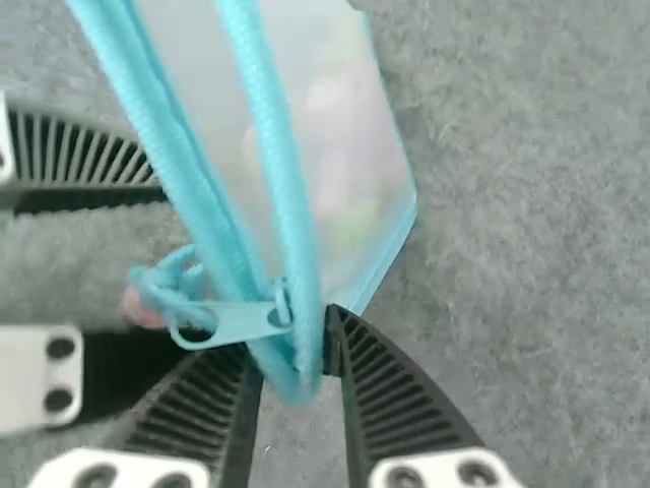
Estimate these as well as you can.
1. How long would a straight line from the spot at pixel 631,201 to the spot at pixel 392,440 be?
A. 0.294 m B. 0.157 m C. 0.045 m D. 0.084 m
A. 0.294 m
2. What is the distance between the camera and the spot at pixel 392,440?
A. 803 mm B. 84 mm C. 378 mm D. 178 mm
B. 84 mm
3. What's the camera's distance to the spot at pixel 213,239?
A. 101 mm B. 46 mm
A. 101 mm
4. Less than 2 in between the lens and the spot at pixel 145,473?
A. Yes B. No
B. No
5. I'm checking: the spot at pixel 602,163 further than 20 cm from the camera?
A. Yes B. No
A. Yes
